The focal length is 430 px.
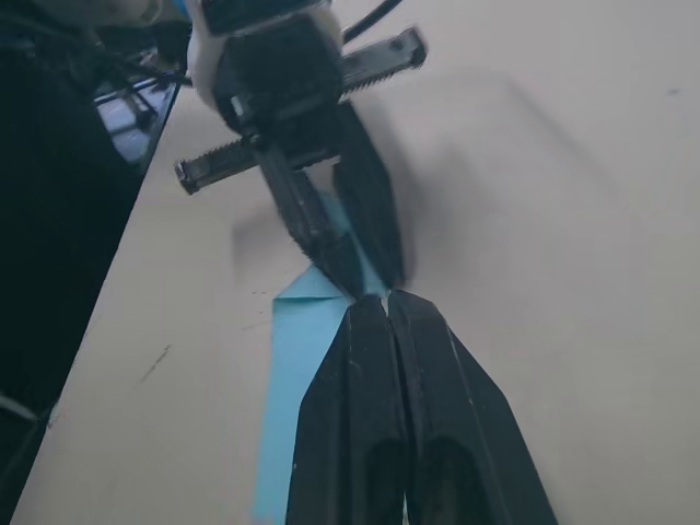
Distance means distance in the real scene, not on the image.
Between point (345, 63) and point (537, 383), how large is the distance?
0.14 m

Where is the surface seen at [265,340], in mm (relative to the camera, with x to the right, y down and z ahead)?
(-32, 30, 162)

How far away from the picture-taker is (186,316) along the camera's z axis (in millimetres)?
180

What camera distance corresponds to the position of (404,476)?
6.0 cm

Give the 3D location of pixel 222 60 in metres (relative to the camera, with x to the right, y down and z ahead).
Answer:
(-0.043, -0.068, 0.144)

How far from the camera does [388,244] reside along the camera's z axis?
153 millimetres

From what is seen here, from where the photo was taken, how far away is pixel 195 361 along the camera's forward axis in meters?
0.16

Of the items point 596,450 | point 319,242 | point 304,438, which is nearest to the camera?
point 304,438

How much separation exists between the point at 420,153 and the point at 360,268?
0.269 ft

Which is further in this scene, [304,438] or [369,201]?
[369,201]

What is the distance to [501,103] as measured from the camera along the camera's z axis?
219mm

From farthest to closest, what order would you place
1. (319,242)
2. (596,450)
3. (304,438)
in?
(319,242), (596,450), (304,438)

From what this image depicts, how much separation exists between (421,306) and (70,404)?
0.16m

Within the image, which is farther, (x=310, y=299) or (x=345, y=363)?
(x=310, y=299)

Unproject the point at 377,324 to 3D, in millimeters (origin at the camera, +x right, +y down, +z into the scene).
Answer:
(5, 12, 78)

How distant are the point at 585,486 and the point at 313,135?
0.464ft

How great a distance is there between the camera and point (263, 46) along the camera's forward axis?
141 millimetres

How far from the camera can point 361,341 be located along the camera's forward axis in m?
0.07

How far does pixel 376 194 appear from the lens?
6.25 inches

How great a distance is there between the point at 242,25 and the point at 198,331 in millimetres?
114

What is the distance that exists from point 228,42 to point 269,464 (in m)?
0.14

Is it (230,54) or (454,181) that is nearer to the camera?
(230,54)

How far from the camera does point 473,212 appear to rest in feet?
0.58
